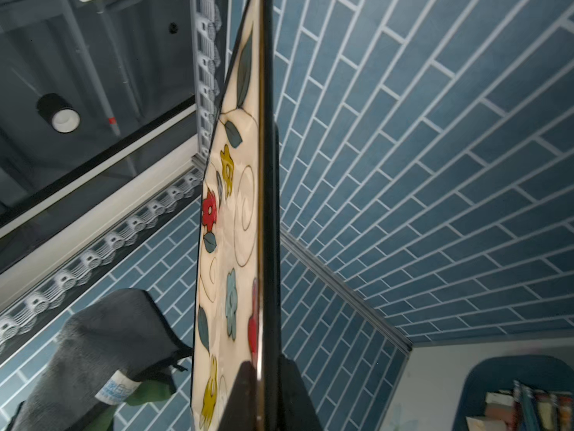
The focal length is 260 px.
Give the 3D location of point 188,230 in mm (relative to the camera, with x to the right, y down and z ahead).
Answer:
(-319, 48, 810)

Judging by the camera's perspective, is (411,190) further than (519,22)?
Yes

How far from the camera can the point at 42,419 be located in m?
0.201

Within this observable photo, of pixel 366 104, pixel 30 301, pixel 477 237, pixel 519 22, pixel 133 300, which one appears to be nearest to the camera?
pixel 133 300

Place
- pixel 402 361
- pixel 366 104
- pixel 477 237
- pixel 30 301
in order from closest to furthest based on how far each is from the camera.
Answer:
1. pixel 366 104
2. pixel 477 237
3. pixel 30 301
4. pixel 402 361

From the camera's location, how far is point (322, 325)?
0.829 m

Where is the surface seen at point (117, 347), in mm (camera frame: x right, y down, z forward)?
(-179, 130, 253)

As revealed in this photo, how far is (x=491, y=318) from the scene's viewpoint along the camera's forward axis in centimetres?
61.4

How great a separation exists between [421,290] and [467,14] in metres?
0.545

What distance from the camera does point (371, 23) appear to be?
15.95 inches

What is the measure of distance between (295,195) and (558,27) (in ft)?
1.750

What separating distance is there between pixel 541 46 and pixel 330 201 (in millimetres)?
428

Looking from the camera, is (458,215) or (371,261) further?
(371,261)

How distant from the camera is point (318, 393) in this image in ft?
2.452

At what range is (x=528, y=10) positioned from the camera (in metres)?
0.318

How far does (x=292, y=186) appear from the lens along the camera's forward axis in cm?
74.2

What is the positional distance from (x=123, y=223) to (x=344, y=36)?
72.8 centimetres

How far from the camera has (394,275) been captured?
71.9 cm

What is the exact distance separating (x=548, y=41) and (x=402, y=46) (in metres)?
0.153

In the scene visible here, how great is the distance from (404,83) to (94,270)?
0.835 meters

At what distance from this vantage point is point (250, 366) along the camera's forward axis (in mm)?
76

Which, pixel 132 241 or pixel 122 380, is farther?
pixel 132 241

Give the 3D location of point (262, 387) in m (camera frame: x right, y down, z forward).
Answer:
(-0.007, 0.042, 0.067)
